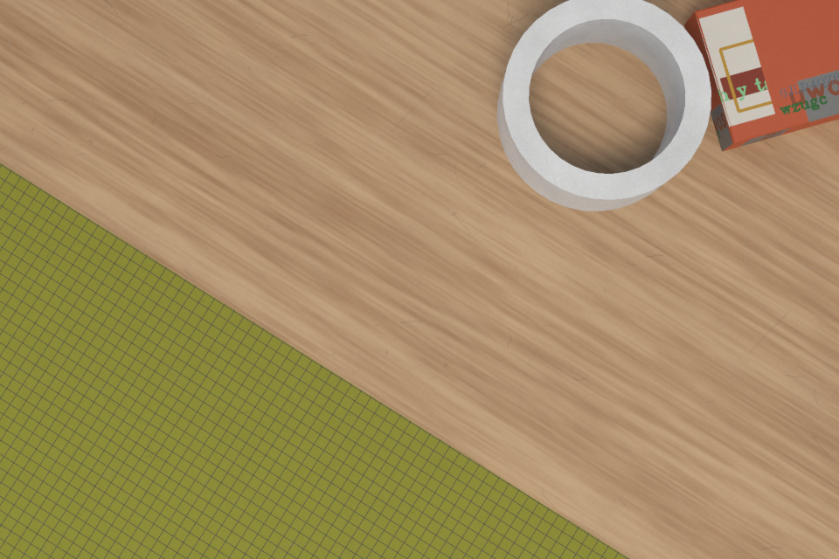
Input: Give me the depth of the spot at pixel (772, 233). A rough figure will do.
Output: Seen from the camera, the spot at pixel (772, 233) lies at a depth of 0.70 m.
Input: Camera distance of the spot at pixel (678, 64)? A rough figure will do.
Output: The distance from the camera to the spot at pixel (678, 64) comes out to 0.65 m.
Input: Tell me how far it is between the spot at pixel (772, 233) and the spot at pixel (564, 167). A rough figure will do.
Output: A straight line from the spot at pixel (772, 233) to the spot at pixel (564, 167) would be 0.13 m long.
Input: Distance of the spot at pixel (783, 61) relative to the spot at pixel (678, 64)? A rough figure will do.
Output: Straight-line distance, the spot at pixel (678, 64) to the spot at pixel (783, 61): 0.06 m.
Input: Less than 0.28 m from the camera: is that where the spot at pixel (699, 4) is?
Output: nope
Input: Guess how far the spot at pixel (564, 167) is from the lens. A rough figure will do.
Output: From the look of it, the spot at pixel (564, 167) is 0.65 m from the camera.
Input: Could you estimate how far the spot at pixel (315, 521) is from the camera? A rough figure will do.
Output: The distance from the camera to the spot at pixel (315, 521) comes out to 1.37 m.
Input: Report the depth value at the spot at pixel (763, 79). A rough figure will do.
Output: The spot at pixel (763, 79) has a depth from the camera of 0.67 m.
